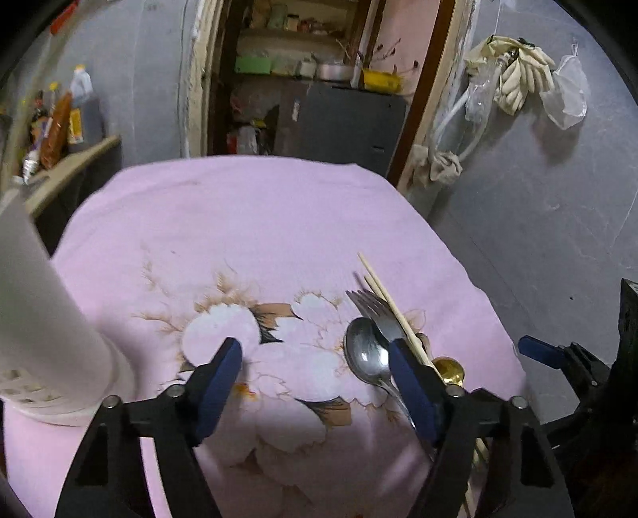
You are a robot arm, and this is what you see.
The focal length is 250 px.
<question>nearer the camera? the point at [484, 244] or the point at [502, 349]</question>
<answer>the point at [502, 349]</answer>
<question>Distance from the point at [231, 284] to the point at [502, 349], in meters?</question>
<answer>0.254 m</answer>
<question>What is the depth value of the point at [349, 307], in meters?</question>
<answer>0.185 m</answer>
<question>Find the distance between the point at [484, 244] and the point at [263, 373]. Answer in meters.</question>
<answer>0.752 m</answer>
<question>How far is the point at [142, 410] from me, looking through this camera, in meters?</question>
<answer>0.062 m</answer>
